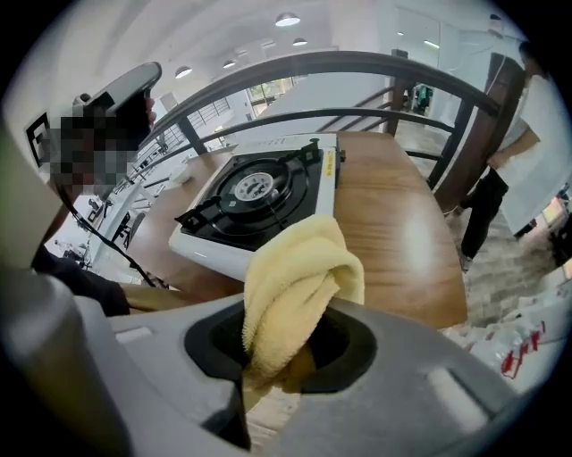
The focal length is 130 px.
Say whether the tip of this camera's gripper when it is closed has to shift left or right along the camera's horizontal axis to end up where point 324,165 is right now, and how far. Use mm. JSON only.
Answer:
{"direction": "right", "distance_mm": 75}

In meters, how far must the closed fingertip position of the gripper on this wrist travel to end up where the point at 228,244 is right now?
0.088

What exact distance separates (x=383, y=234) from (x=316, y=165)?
166 millimetres

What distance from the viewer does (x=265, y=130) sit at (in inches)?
72.41

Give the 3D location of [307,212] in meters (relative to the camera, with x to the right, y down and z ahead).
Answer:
(0.029, -0.016, 0.162)

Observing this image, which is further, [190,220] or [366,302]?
[190,220]

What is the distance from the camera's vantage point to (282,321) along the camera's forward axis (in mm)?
66

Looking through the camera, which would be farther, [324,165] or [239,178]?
[239,178]

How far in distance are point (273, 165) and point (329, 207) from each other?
13.3 centimetres

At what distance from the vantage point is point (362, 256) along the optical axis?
19.6cm

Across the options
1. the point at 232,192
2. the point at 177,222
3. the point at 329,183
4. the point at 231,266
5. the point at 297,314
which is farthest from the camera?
the point at 177,222

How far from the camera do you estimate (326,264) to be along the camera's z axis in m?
0.079

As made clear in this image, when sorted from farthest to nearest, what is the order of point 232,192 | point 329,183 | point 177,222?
point 177,222 > point 232,192 > point 329,183

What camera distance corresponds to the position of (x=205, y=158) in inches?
22.47

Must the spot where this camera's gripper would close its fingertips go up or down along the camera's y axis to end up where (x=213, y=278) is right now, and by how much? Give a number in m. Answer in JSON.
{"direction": "down", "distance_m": 0.047}

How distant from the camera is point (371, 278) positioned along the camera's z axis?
17.5 cm

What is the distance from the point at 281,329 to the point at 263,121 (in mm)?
711

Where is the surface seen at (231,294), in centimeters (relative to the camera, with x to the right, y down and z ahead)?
(-8.6, 11.5, 20.8)

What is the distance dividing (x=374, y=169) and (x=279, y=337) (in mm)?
386

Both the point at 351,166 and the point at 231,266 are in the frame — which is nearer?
the point at 231,266

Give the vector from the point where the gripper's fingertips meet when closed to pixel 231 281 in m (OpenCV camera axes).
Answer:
(-0.083, 0.045, 0.115)

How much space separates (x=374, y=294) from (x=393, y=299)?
32 mm

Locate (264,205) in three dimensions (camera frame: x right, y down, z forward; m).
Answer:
(-0.023, -0.027, 0.173)

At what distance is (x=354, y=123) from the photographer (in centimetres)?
145.2

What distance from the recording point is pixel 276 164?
0.228 meters

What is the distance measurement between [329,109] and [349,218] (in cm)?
50.2

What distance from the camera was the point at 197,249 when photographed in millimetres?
170
